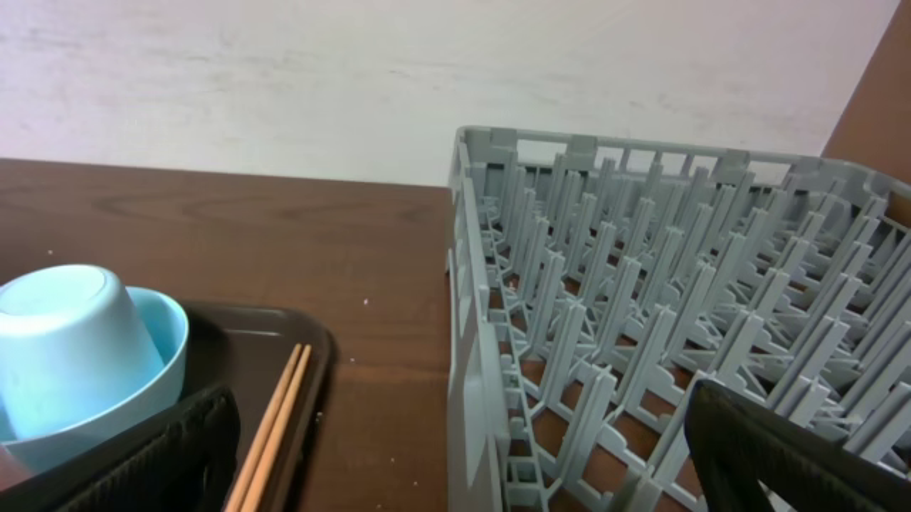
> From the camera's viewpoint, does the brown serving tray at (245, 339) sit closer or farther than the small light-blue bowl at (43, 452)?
farther
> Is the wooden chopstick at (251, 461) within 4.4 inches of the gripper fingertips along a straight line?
No
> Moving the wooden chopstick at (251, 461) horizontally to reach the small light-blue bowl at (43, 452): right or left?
left
